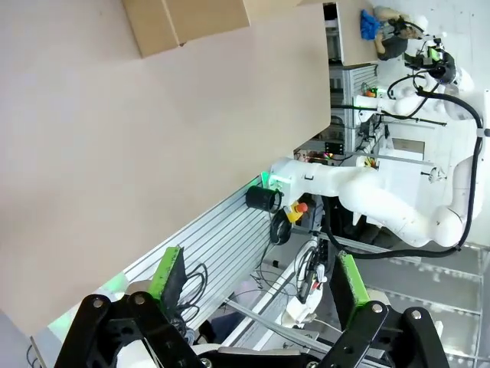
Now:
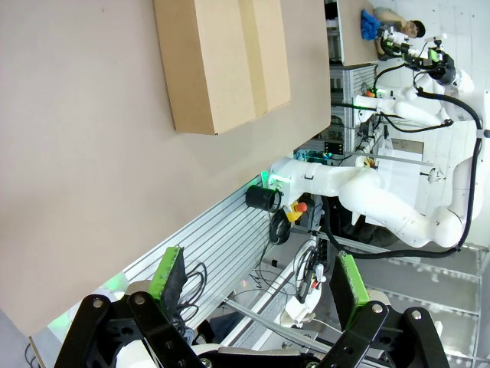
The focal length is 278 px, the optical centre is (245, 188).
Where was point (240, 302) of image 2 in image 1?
[241, 303]
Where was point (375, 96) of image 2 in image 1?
[375, 96]
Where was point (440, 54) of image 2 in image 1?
[440, 53]
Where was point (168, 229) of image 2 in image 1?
[168, 230]
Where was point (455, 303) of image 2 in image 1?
[457, 302]
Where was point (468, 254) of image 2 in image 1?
[470, 253]
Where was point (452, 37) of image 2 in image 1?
[451, 36]
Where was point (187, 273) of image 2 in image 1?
[187, 273]
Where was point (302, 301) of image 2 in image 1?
[303, 302]
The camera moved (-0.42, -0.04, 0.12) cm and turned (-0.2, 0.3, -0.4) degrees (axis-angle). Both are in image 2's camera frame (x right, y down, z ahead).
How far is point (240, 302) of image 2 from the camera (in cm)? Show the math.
Match in image 1: (241, 303)
Lens distortion: too large to triangulate
Depth by eye ≈ 105.7 cm
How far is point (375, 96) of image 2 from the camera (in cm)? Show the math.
Match in image 1: (375, 96)
Lens distortion: too large to triangulate
Depth by eye ≈ 209.1 cm
